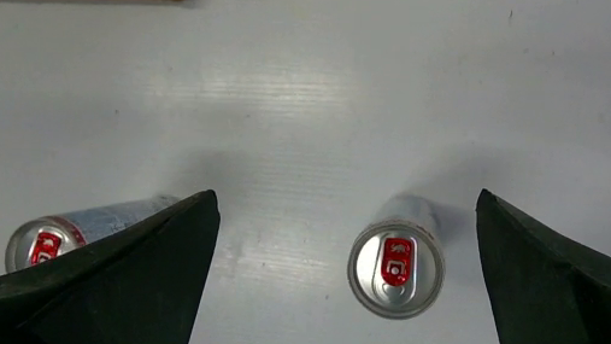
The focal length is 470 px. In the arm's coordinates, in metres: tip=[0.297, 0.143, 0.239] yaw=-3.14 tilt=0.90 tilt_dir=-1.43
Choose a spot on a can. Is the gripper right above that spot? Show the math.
Can: pixel (47, 238)
Where the gripper would land: (407, 171)
Gap right in the picture ~ -0.204 m
Gap up in the picture ~ -0.037 m
Picture right, in the arm's axes = (cos(yaw), sin(yaw)) = (cos(-3.14), sin(-3.14)) = (-1.000, -0.002)
Picture up, in the arm's axes = (-sin(yaw), cos(yaw)) = (0.002, -1.000)
Move = gap right * picture right + gap up * picture up = -0.204 * (-1.000, -0.002) + (-0.037) * (0.002, -1.000) = (0.204, 0.037) m
Goal = tip + move = (0.297, 0.143) + (0.204, 0.037) = (0.501, 0.180) m
Distance to move = sqrt(0.204**2 + 0.037**2) = 0.207 m
Lined up (within 0.02 m)? 0.207 >= 0.02, so no
